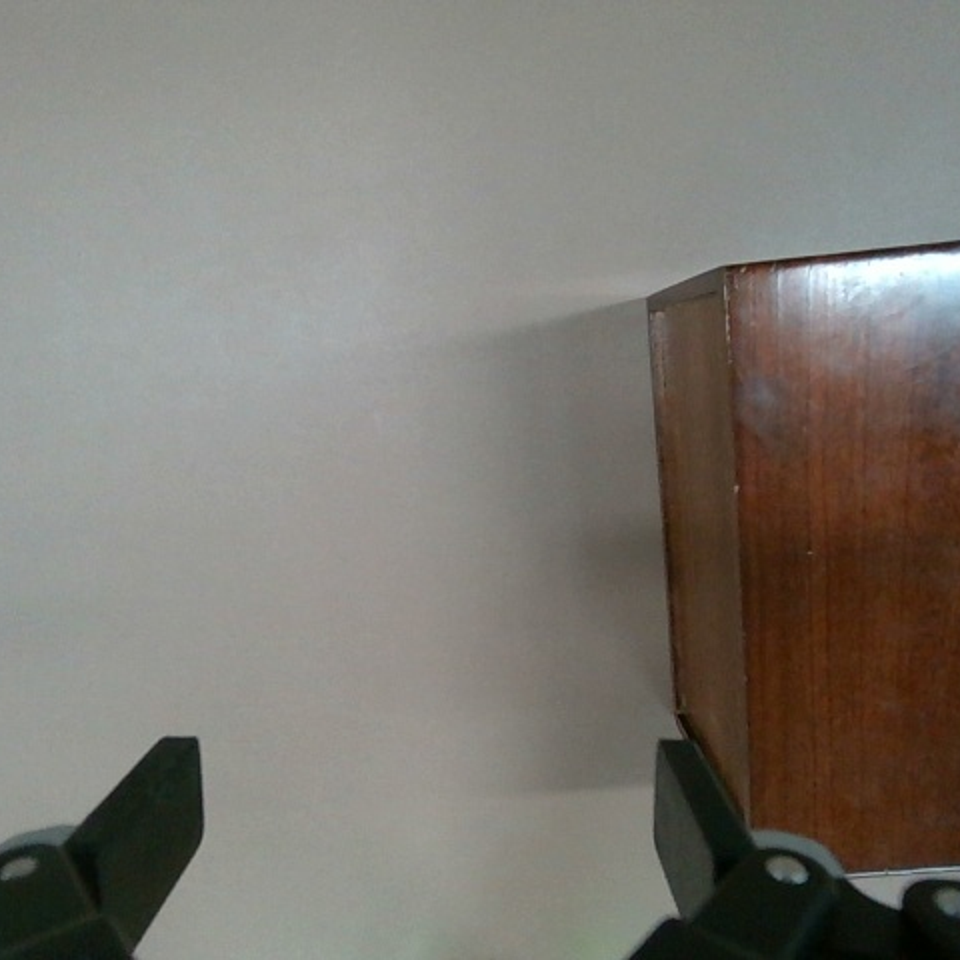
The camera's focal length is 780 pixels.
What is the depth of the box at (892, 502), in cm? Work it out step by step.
Physical span ~ 33.8 cm
Endpoints: (877, 251), (916, 866)
Apparent span = sqrt((916 - 877)**2 + (866 - 251)**2) = 616 px
Distance from the camera = focal length * physical span / apparent span = 780 * 33.8 / 616 = 42.8 cm
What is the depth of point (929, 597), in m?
0.41
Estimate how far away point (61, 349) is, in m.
0.62
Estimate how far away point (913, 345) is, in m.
0.39
